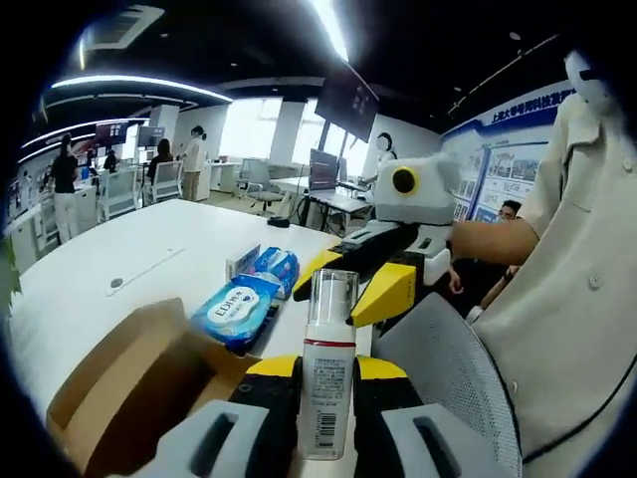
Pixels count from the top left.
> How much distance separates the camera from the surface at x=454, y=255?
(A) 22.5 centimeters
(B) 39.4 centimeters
(A) 22.5 centimeters
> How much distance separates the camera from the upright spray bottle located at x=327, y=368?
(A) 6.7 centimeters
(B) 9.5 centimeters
(B) 9.5 centimeters
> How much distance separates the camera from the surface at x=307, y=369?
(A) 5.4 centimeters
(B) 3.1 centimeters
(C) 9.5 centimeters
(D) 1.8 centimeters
(C) 9.5 centimeters
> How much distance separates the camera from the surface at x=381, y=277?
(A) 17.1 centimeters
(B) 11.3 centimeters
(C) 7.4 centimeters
(B) 11.3 centimeters
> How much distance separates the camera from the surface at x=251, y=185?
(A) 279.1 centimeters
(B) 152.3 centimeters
(A) 279.1 centimeters
